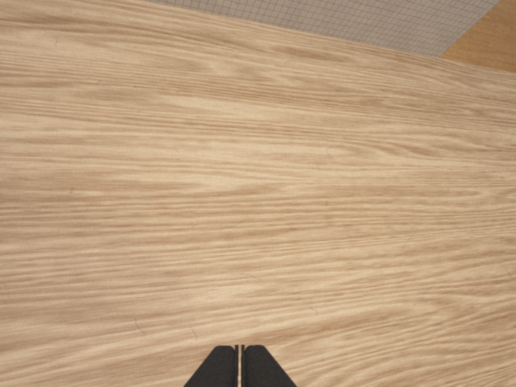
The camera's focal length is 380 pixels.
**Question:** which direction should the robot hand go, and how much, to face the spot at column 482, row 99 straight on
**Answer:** Approximately 0.22 m to the right and 0.14 m up.

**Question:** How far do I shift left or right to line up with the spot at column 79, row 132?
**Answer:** About 0.08 m to the left.

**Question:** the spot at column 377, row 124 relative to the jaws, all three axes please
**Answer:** You'd move 0.10 m to the right, 0.11 m up and 0.14 m forward.

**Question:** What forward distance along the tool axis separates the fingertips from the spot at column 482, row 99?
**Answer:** 0.20 m.

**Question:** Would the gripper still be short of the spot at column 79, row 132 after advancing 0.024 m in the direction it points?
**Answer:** yes

